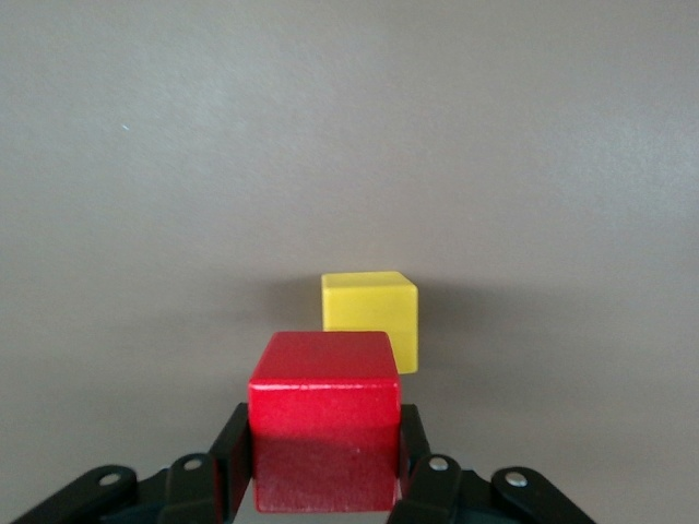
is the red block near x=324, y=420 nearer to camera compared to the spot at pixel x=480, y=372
yes
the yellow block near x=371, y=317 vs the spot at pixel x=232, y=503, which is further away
the yellow block near x=371, y=317
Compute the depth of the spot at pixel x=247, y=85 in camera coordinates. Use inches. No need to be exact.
10 in
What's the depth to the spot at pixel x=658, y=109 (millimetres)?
267 mm
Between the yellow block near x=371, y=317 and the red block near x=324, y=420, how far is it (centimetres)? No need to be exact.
9 cm
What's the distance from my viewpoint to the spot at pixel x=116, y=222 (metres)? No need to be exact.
0.25 m
